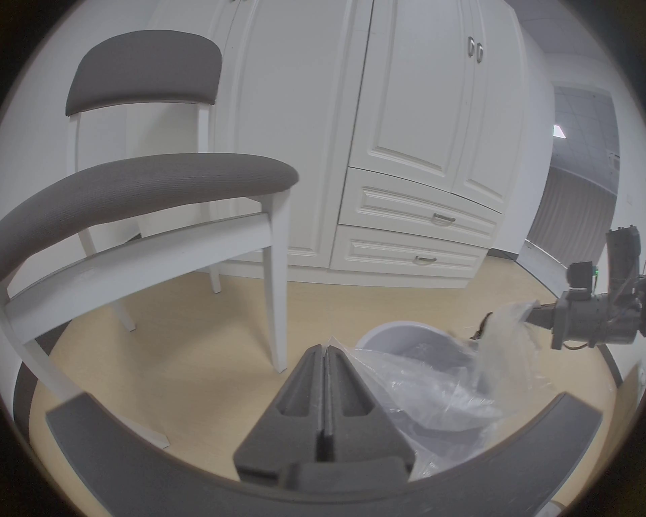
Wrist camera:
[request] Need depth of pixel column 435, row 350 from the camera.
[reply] The estimated depth of pixel column 435, row 350 from the camera is 25.3 centimetres.
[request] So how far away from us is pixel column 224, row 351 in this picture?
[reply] From the viewpoint of this photo, pixel column 224, row 351 is 39.3 centimetres away.
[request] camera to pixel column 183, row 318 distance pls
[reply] From the viewpoint of this photo, pixel column 183, row 318 is 44.3 centimetres away.
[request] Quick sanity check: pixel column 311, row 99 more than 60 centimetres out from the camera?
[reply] Nope
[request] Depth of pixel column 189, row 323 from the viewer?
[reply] Relative to the camera, pixel column 189, row 323 sits at a depth of 43.5 centimetres.
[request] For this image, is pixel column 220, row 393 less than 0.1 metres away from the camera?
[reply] Nope
